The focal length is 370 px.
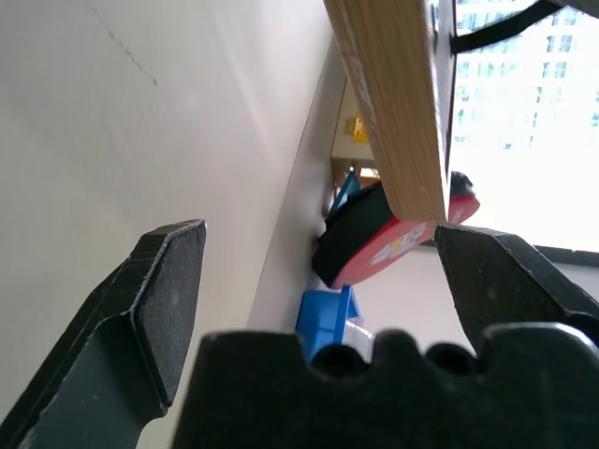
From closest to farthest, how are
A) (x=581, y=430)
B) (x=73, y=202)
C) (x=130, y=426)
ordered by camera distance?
(x=581, y=430), (x=130, y=426), (x=73, y=202)

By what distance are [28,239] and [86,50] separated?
2.60 inches

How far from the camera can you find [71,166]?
0.12 m

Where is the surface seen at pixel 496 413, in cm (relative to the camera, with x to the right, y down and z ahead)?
(2.7, 2.5, 4.8)

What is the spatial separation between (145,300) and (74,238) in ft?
0.26

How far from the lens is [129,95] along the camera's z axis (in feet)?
0.47

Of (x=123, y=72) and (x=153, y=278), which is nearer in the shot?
(x=153, y=278)

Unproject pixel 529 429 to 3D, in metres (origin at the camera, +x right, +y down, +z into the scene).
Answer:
(0.029, 0.026, 0.046)

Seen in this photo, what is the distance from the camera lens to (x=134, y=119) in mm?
147

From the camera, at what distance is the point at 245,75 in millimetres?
246

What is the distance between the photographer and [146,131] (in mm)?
154

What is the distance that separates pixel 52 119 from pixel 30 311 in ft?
0.19

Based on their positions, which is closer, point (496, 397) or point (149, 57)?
point (496, 397)

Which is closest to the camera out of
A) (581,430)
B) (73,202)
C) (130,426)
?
(581,430)

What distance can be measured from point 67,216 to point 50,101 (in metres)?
0.04

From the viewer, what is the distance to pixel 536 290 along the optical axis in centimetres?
6.5

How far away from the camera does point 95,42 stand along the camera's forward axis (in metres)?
0.13

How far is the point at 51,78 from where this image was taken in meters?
0.11

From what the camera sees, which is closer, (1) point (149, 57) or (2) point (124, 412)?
(2) point (124, 412)

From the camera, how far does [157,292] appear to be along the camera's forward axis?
6.8 centimetres

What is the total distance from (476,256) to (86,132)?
0.418 feet

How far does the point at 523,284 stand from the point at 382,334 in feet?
0.10

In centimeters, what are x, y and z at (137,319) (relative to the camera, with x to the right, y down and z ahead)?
(-2.6, 1.6, 6.0)
